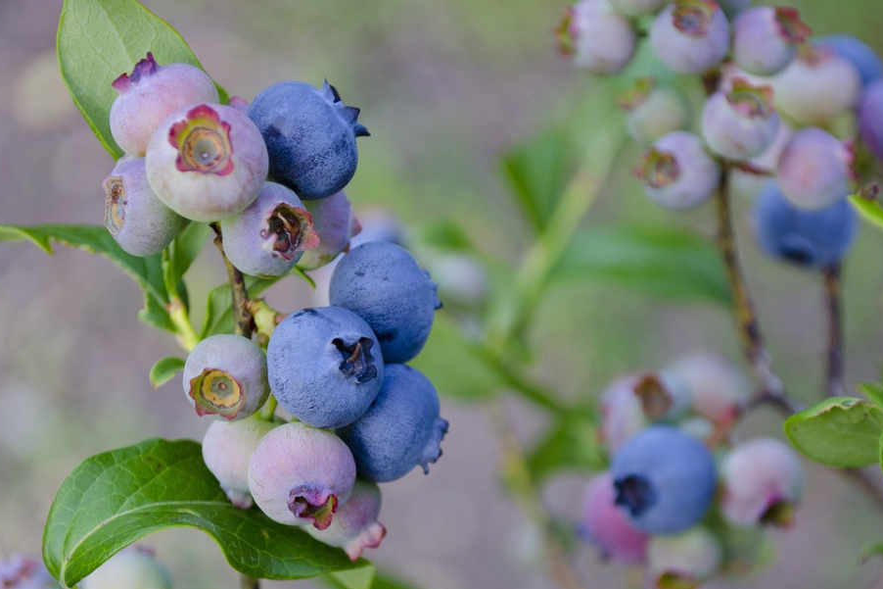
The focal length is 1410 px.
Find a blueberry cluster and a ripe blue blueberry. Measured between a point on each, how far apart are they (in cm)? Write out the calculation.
Blueberry cluster: pixel (232, 169), depth ≈ 15.4 cm
Ripe blue blueberry: pixel (308, 136), depth ≈ 16.3 cm
Difference across the image ≈ 0.9 cm
Depth difference = 16.3 - 15.4 = 0.9 cm
Total distance = √(difference across the image² + depth difference²) = √(0.9² + 0.9²) = 1.3 cm
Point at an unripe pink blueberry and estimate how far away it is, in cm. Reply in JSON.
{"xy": [208, 161], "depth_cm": 15.4}
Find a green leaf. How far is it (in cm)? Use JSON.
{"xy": [164, 504], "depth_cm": 17.1}
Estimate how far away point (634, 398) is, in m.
0.236
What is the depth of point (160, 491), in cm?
17.2
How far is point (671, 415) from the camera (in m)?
0.239
